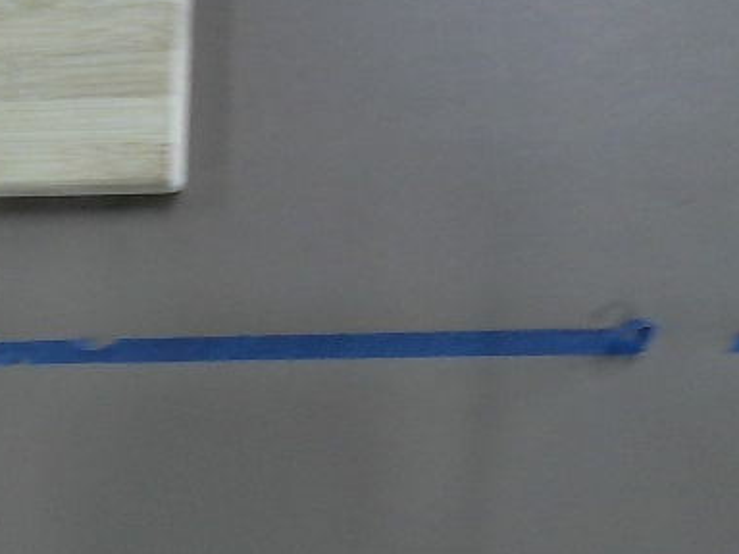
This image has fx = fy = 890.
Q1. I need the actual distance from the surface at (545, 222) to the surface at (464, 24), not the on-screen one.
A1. 8.6 cm

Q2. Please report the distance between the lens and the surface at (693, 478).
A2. 34.0 cm

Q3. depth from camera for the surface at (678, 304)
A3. 34.5 cm

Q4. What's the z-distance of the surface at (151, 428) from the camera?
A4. 35.0 cm

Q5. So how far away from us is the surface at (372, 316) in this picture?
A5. 35.0 cm

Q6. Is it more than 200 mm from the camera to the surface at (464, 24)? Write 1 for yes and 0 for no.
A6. 1

